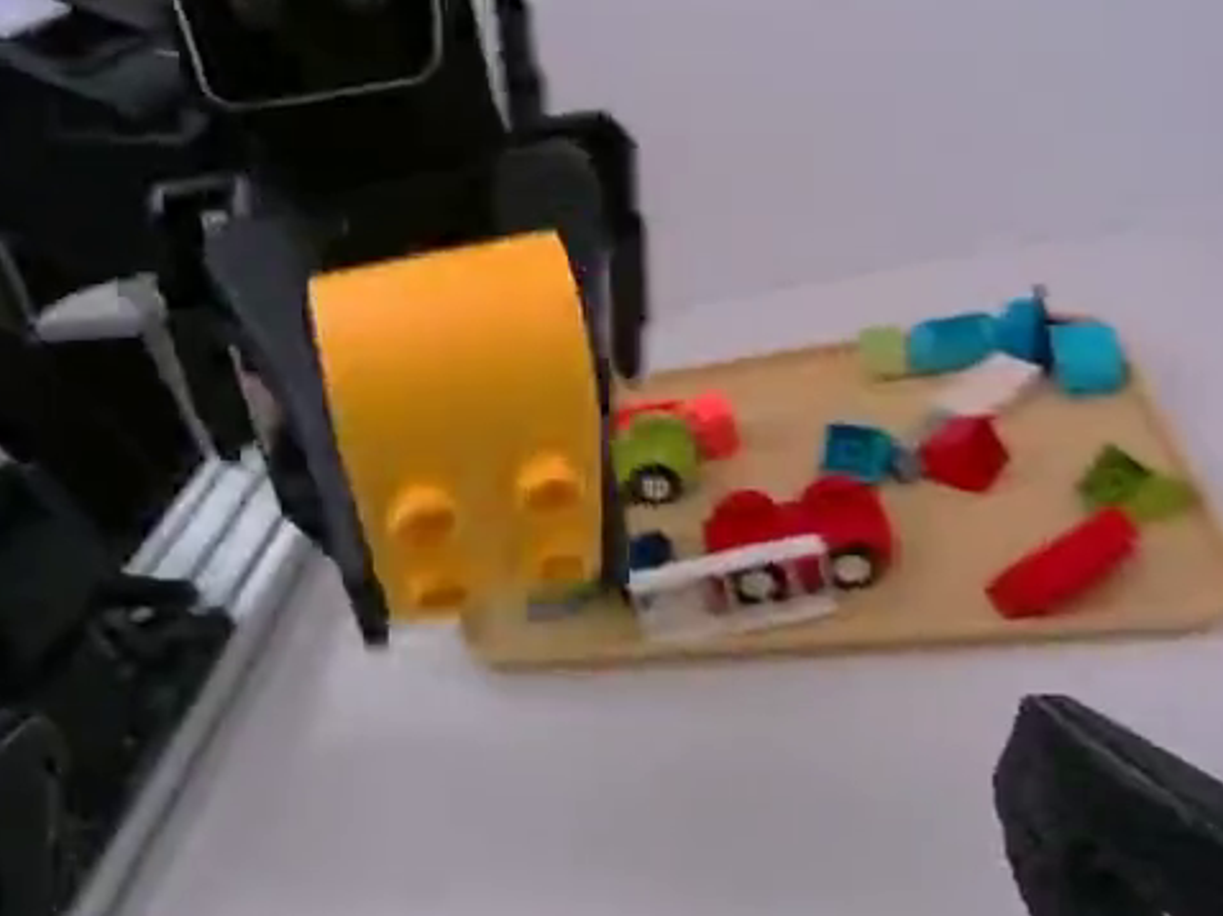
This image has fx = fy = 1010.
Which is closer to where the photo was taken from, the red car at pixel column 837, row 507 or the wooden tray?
the wooden tray
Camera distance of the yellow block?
4.6 in
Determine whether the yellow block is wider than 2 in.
no
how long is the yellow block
1.8 in
